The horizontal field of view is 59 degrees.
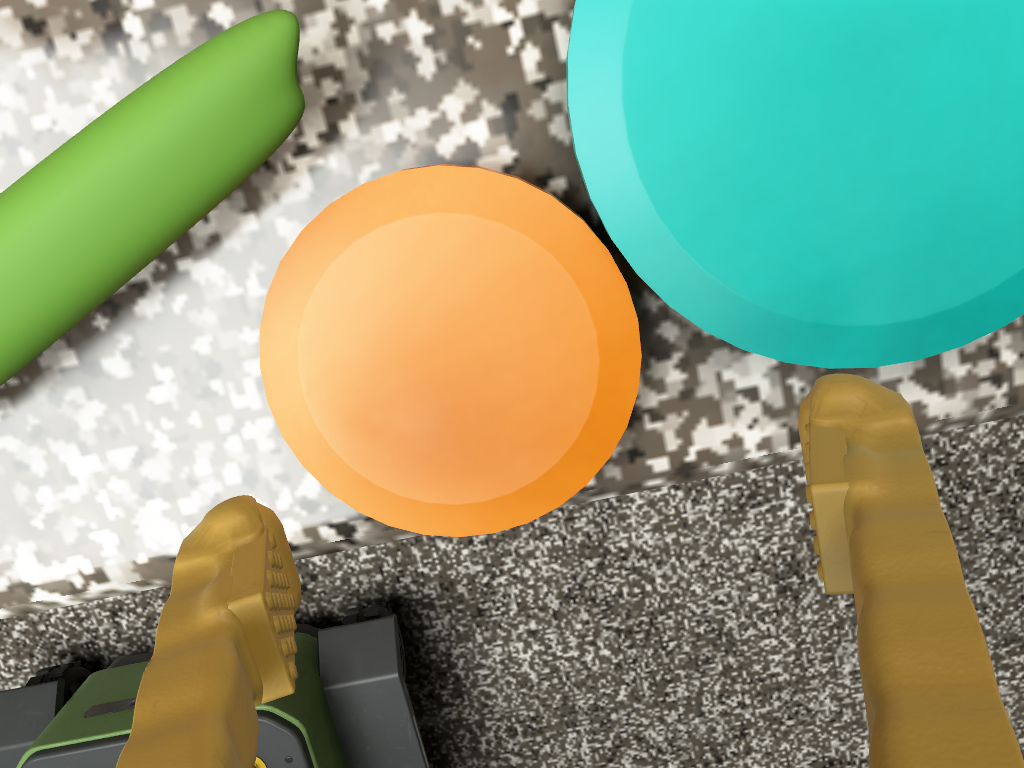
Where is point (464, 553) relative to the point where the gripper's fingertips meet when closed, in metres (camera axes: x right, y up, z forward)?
(-0.064, -0.188, 0.943)

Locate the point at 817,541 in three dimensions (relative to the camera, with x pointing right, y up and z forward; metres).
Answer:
(0.045, -0.023, 0.134)

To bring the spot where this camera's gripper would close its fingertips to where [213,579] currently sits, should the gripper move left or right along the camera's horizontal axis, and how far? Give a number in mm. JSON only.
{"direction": "left", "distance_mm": 55}

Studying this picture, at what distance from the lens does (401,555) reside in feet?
3.669

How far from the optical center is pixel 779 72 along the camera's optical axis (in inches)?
7.37

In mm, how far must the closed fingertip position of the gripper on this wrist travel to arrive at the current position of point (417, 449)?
52

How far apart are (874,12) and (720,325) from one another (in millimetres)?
71

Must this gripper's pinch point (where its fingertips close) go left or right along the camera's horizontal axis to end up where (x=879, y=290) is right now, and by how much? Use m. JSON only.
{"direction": "right", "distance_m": 0.076}

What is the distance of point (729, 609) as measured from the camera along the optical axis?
112.8 cm

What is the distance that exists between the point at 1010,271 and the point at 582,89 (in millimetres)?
102

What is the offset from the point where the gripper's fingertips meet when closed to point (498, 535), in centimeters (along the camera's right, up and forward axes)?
(-2.2, -16.5, 93.6)

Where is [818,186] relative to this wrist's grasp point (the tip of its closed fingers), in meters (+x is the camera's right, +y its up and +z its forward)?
(0.060, 0.064, 0.021)

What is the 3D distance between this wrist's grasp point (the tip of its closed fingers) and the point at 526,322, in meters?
0.049

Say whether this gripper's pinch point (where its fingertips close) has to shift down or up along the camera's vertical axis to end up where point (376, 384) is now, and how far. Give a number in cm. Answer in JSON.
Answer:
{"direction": "up", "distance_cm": 2.1}

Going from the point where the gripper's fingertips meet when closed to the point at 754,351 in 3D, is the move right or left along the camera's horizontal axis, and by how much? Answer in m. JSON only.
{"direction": "right", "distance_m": 0.050}

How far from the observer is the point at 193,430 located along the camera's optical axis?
22.7cm

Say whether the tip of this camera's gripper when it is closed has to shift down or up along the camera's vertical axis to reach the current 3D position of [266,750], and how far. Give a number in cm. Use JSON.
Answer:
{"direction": "down", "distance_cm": 35.4}

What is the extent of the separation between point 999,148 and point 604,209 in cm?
8.4

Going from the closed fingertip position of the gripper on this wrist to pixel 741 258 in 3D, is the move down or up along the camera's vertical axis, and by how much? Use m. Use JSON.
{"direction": "up", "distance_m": 0.049}

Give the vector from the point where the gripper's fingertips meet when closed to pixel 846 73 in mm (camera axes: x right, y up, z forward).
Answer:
(64, 86, 15)
